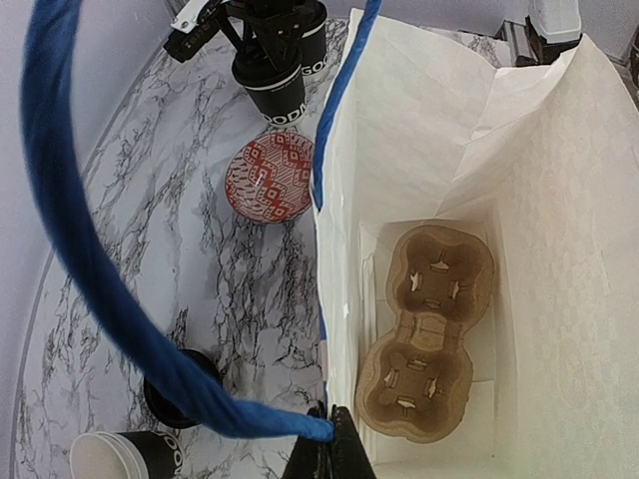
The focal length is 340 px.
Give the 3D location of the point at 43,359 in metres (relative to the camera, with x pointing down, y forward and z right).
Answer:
(0.189, 0.403, -0.470)

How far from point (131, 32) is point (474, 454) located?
91.6 cm

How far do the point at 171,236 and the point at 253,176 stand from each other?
0.143m

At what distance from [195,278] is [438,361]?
303 mm

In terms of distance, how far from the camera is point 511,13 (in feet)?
1.537

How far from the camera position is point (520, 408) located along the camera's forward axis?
250 millimetres

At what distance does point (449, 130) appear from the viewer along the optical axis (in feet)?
0.679

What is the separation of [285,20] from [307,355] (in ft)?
1.161

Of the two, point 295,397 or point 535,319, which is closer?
point 535,319

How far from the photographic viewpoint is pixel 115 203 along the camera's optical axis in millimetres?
469

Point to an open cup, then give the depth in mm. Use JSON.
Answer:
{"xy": [110, 459], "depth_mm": 226}

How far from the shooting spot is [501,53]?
45.9 cm

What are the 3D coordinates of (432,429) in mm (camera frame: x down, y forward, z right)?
(162, 258, 95)

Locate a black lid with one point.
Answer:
[164,404]

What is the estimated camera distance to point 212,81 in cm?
52.2

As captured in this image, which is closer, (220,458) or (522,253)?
(522,253)

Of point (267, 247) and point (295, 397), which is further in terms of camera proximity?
point (267, 247)

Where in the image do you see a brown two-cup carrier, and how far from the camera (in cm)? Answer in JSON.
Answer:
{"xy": [427, 329], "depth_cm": 29.4}

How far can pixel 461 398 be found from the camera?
0.266 metres

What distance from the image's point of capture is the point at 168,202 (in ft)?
1.481
